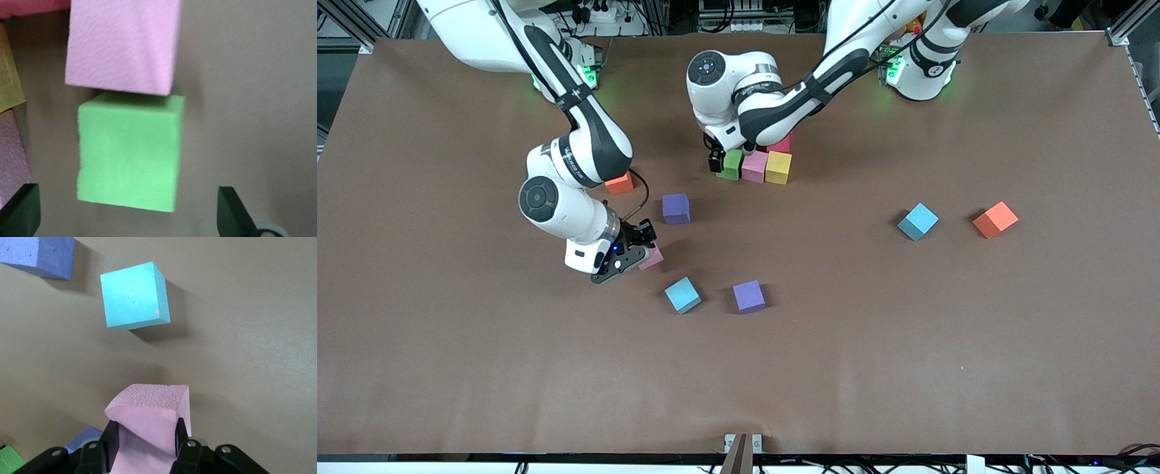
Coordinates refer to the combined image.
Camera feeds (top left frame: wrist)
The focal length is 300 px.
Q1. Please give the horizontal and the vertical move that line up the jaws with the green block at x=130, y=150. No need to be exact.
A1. Right 0 in / up 1 in.

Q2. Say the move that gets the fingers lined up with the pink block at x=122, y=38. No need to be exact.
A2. Left 0 in / up 4 in.

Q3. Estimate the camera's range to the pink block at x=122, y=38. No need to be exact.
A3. Approximately 7 in.

